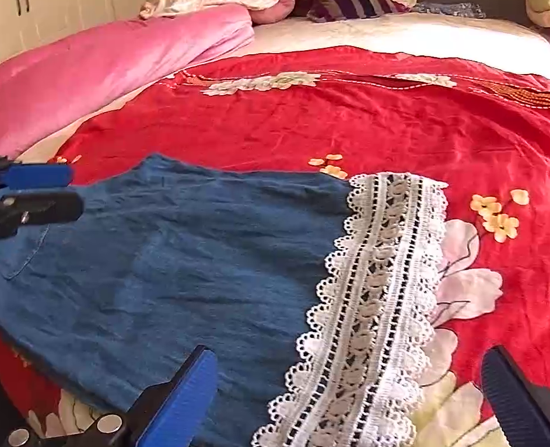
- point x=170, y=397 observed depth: 86 millimetres
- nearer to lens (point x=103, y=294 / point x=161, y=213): point x=103, y=294
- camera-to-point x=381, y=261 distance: 200 millimetres
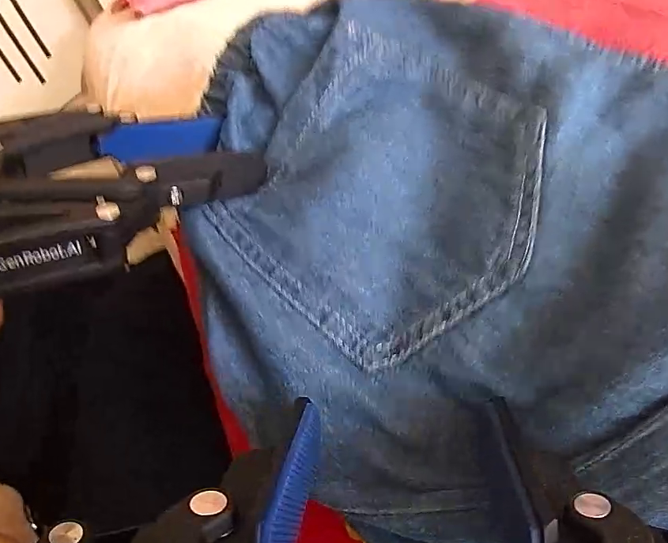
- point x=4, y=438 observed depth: 220 millimetres
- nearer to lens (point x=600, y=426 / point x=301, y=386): point x=600, y=426
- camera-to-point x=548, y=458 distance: 85 millimetres
